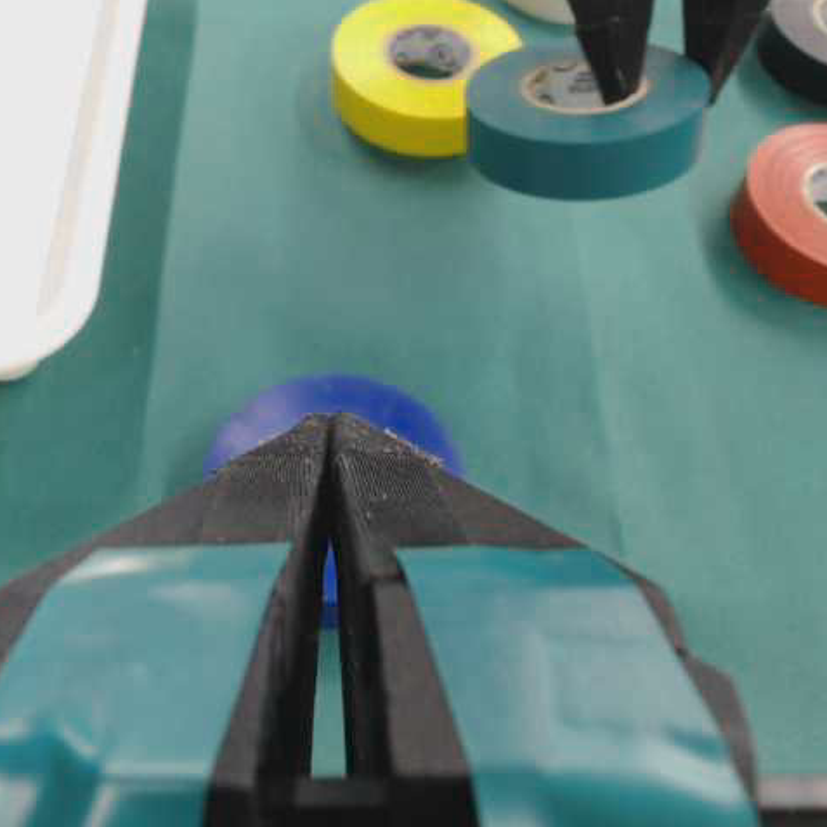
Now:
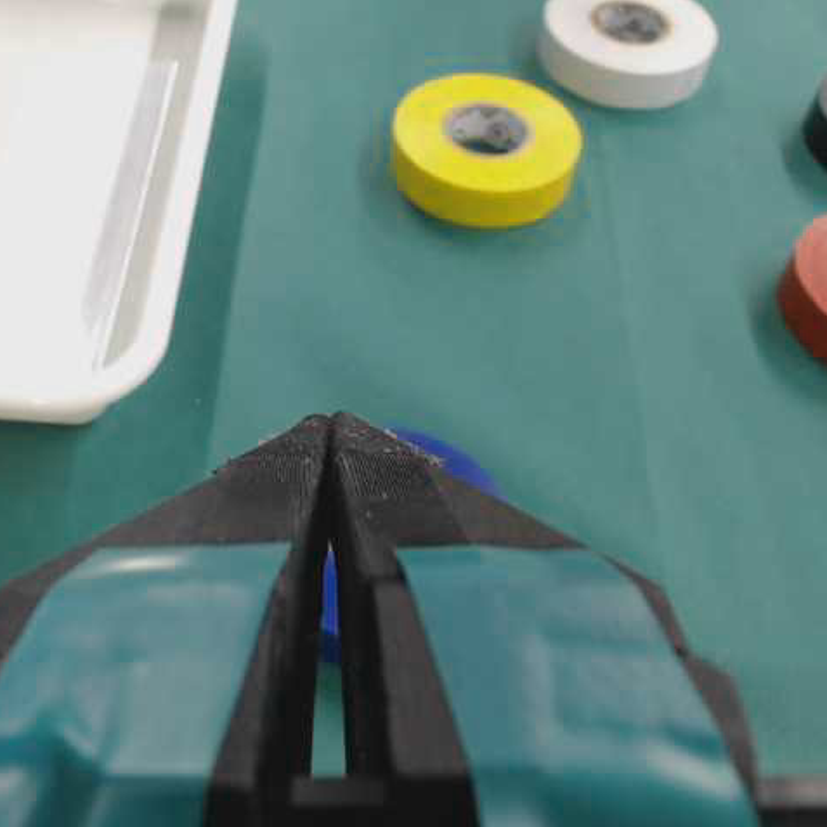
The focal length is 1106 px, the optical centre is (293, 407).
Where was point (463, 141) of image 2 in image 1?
[406, 65]
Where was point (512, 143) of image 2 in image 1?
[456, 65]
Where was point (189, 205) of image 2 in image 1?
[117, 145]
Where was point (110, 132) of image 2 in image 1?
[33, 67]
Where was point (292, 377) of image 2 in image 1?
[233, 322]
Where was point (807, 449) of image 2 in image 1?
[762, 377]
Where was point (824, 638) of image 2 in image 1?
[781, 571]
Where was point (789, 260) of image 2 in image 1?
[742, 181]
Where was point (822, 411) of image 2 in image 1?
[777, 337]
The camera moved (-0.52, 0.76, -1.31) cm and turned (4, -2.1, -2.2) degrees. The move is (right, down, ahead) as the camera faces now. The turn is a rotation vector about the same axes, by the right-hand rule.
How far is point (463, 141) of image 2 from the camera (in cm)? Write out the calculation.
Same point in image 1: (406, 65)
Lens distortion: small
Without the rotation = (406, 65) rotated by (-4, 2.1, 2.2) degrees = (456, 152)
Parallax in y = 152 - 141 = 11 px
Pixels from centre = 152 - 407 = -255 px
Depth = (focal length * move down - pixels from centre * move ahead) / parallax = (1106 * 0.76 - (-255) * (-1.31)) / 11 = (840.56 - 334.05) / 11 = 506.51 / 11 = 46.0 cm
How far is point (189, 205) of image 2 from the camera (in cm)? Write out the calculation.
Same point in image 1: (117, 145)
Lens distortion: small
Without the rotation = (117, 145) rotated by (-4, 2.1, 2.2) degrees = (169, 221)
Parallax in x = 169 - 189 = -20 px
Pixels from centre = 169 - 293 = -124 px
Depth = (focal length * move right - pixels from centre * move ahead) / parallax = (1106 * (-0.52) - (-124) * (-1.31)) / (-20) = (-575.12 - 162.44) / (-20) = -737.56 / (-20) = 36.9 cm
